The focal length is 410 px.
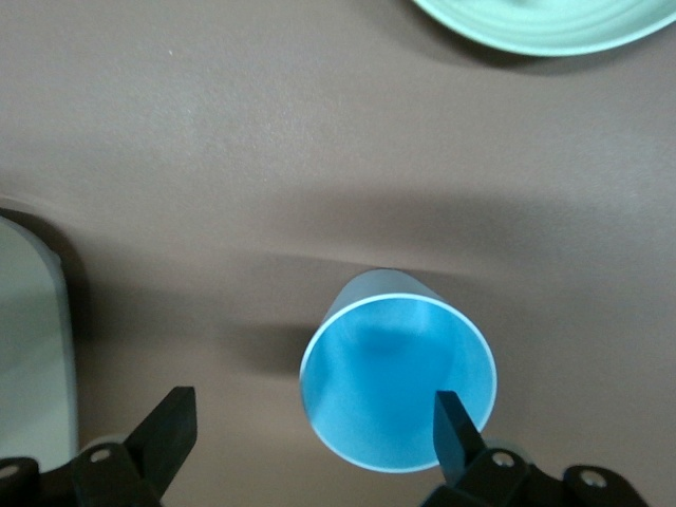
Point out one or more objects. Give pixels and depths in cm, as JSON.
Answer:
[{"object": "cup", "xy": [398, 379], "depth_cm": 22.0}]

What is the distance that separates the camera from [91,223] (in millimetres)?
233

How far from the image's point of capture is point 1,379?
0.609ft

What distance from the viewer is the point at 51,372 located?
217 millimetres

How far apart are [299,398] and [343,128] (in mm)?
162

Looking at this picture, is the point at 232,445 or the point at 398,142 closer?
the point at 398,142

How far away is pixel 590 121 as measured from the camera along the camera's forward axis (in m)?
0.214

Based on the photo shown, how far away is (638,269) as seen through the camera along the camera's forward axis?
0.230 meters

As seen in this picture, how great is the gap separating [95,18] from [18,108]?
0.065m

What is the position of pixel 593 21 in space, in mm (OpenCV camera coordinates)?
(121, -114, 195)

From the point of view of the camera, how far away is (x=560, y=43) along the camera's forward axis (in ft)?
0.629

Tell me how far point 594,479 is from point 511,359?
155mm

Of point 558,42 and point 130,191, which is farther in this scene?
point 130,191

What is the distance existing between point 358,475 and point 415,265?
0.470 feet

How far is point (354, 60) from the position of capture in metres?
0.211

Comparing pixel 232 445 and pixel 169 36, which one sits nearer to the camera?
pixel 169 36

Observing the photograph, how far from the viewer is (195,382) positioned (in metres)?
0.253

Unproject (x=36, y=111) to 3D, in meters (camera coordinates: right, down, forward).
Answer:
(-0.166, -0.080, 0.221)
